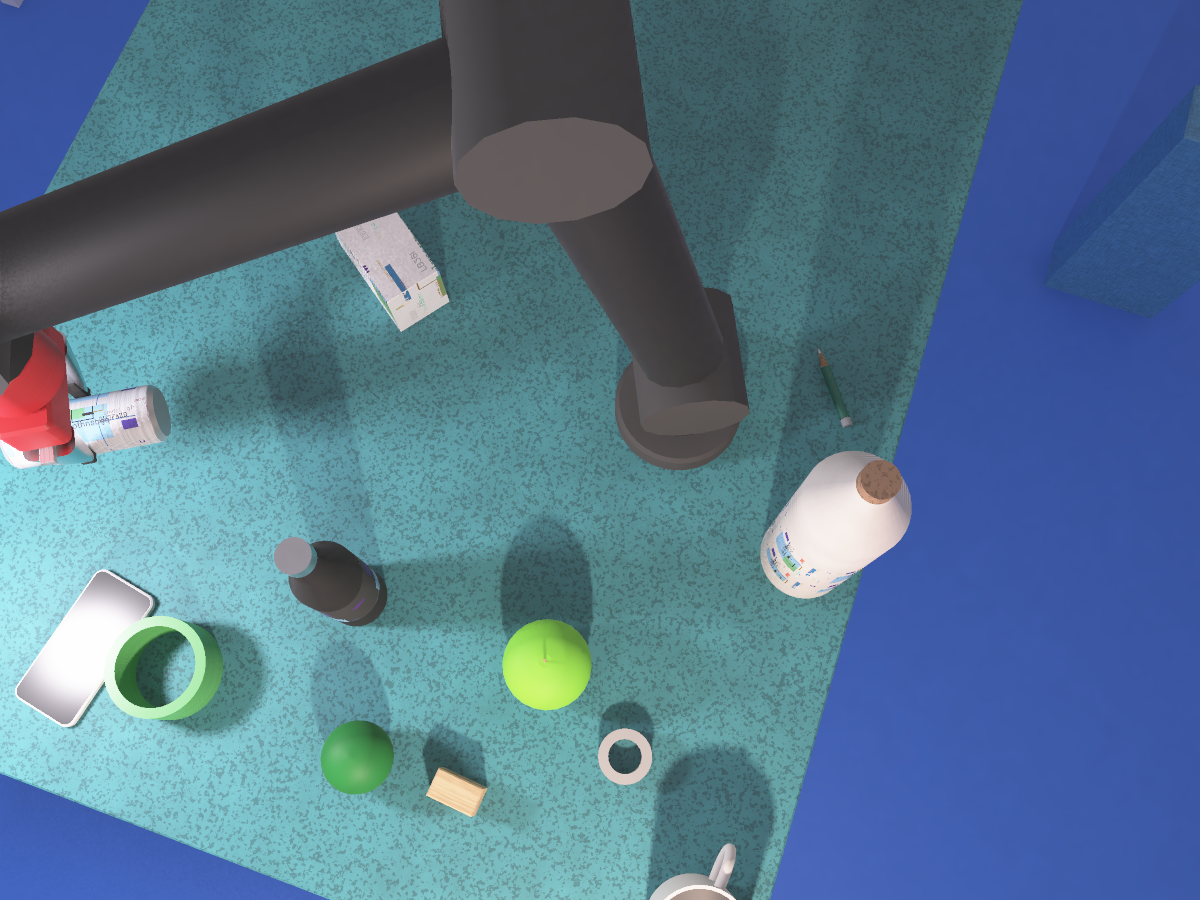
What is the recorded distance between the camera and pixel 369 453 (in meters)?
1.104

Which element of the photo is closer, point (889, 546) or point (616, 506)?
point (889, 546)

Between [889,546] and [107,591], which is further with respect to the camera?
[107,591]

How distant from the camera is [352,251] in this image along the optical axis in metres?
1.081

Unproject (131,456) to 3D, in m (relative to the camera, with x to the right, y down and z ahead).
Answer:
(-0.487, 0.007, 1.104)

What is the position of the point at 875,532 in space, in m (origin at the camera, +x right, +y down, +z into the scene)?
(0.212, 0.063, 0.816)

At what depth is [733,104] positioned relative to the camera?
3.988ft

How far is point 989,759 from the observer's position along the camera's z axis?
1882mm

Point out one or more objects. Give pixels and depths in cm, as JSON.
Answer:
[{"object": "bottle", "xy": [332, 580], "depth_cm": 89.9}]

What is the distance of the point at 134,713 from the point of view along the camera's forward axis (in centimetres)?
98.6

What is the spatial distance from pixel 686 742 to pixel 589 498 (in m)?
0.259

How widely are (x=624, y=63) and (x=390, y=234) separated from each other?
0.613 meters

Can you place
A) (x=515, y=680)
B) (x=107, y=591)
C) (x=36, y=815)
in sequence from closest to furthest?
(x=515, y=680) < (x=107, y=591) < (x=36, y=815)

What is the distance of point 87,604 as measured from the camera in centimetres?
105.4

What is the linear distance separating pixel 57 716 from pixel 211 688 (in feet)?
0.497

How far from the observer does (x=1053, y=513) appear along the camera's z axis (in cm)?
200.2

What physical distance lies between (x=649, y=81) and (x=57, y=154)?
5.120 feet

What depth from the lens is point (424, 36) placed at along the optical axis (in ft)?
4.073
